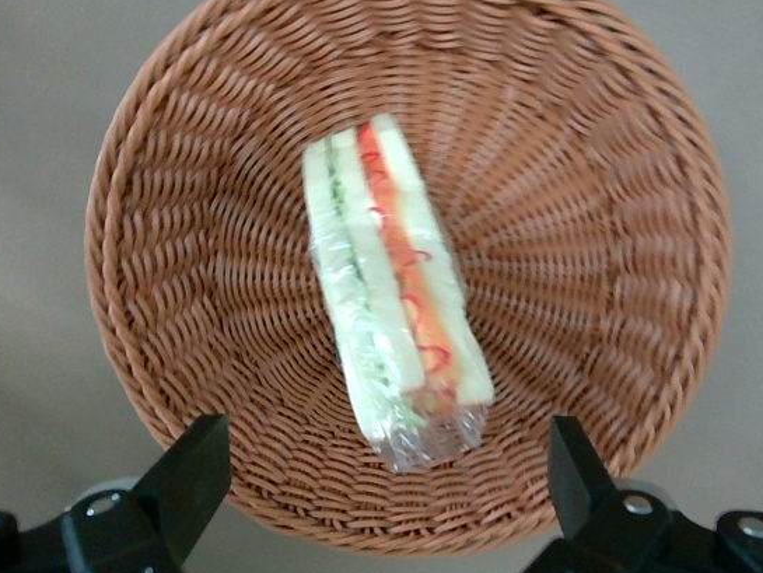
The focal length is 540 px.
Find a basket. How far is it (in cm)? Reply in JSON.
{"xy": [598, 159], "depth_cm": 27.3}
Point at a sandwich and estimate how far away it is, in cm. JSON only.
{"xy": [394, 283], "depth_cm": 21.6}
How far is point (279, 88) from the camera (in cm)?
27.1
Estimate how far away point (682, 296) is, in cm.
25.6
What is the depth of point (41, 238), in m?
0.306
